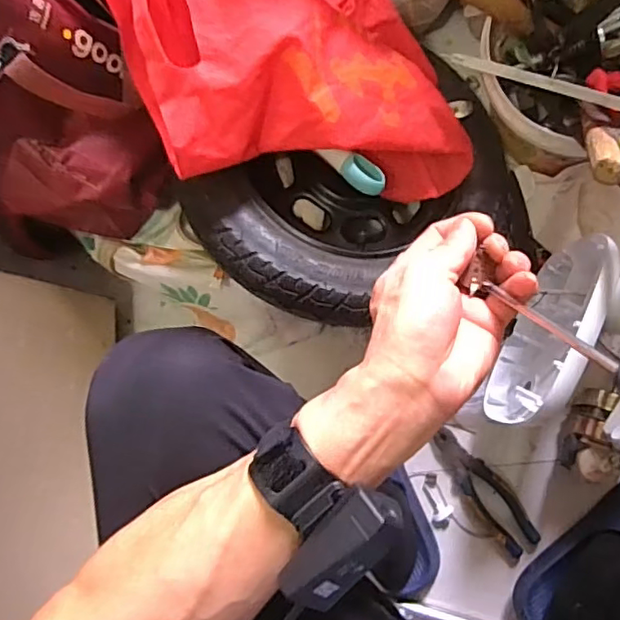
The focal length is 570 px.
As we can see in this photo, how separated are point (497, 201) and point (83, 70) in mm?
450

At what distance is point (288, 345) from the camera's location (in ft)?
2.688

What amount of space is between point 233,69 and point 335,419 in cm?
36.3

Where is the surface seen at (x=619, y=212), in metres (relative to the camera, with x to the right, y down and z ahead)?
(0.379, -0.119, 0.651)

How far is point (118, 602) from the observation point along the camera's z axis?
1.061 ft

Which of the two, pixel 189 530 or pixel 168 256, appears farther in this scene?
pixel 168 256

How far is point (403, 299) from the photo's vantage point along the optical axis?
12.69 inches

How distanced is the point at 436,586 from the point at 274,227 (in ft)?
1.647

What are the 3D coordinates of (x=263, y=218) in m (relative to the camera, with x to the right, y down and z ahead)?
(-0.044, -0.095, 0.630)

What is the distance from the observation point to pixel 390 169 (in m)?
0.654

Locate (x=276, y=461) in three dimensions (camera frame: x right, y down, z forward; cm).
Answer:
(-1.6, 8.4, 31.8)

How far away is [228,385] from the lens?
0.392m

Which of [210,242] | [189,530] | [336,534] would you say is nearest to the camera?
[336,534]

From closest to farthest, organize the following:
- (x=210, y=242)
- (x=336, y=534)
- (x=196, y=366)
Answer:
(x=336, y=534) → (x=196, y=366) → (x=210, y=242)

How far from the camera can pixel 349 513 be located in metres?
0.296

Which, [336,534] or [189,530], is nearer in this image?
[336,534]

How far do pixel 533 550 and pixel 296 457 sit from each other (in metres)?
0.532

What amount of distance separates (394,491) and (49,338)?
44.0 cm

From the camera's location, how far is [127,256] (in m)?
0.740

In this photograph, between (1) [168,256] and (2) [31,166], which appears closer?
(2) [31,166]

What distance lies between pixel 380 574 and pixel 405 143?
51.9cm

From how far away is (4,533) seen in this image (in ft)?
2.160

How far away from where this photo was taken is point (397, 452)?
0.325 m
